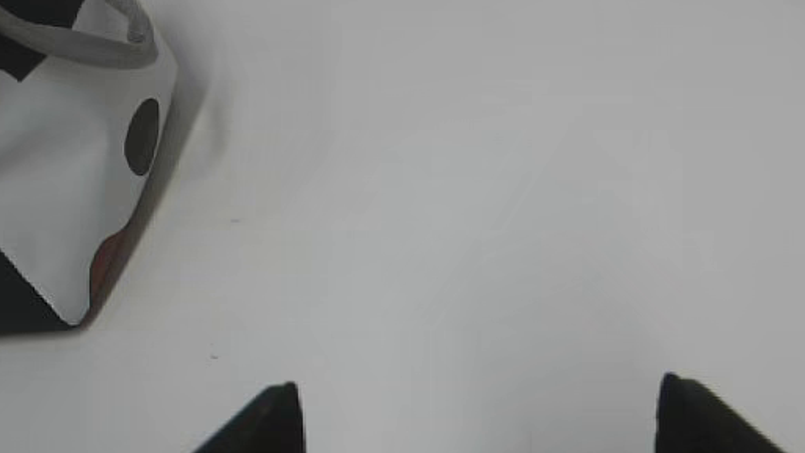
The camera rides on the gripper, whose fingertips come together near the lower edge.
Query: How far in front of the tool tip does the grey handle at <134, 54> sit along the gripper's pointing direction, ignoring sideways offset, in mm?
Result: 365 mm
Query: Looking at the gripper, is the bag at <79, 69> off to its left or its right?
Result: left
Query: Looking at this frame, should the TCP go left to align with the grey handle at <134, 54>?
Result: yep
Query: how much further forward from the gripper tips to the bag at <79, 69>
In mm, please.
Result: 331 mm
